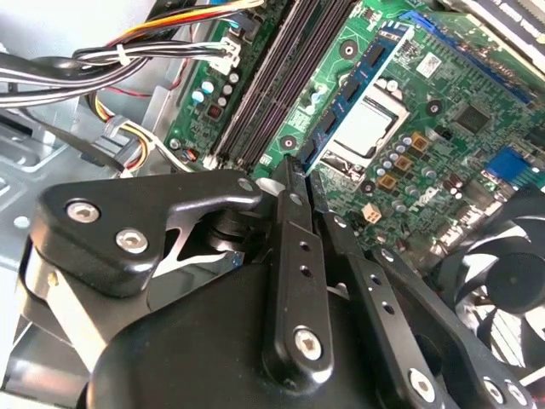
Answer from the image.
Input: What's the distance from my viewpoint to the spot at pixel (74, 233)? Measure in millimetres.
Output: Roughly 69 millimetres.
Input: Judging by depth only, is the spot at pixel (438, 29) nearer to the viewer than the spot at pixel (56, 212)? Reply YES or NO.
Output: NO.
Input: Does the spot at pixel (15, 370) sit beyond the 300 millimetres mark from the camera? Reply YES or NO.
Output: NO.
